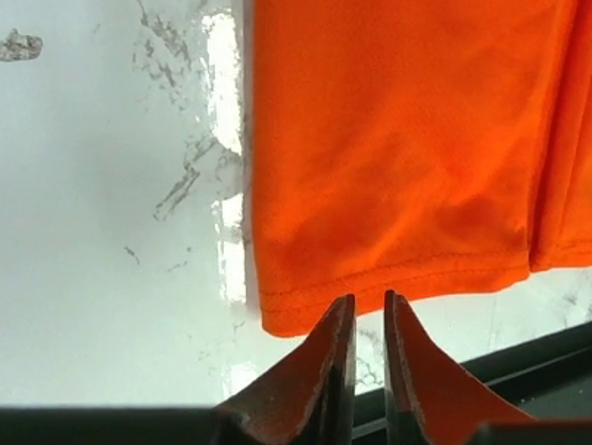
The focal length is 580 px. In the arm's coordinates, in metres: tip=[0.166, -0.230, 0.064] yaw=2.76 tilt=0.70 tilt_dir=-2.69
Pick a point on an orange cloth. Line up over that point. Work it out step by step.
Orange cloth: at (494, 62)
Going straight down, the gripper lands at: (295, 247)
Offset right in the picture ≈ 0.074 m
Offset up in the picture ≈ 0.054 m
Picture right, in the arm's axes = (cos(yaw), sin(yaw)) = (cos(2.76), sin(2.76)) = (-0.928, 0.372)
Picture up, in the arm's axes = (-sin(yaw), cos(yaw)) = (-0.372, -0.928)
Move = offset right * picture right + offset up * picture up = 0.074 * (-0.928, 0.372) + 0.054 * (-0.372, -0.928) = (-0.089, -0.023) m
Target = tip + move = (0.166, -0.230) + (-0.089, -0.023) = (0.077, -0.253) m
Length of the move = sqrt((-0.089)^2 + (-0.023)^2) = 0.092 m
Lined up already (within 0.02 m)? 0.092 >= 0.02, so no
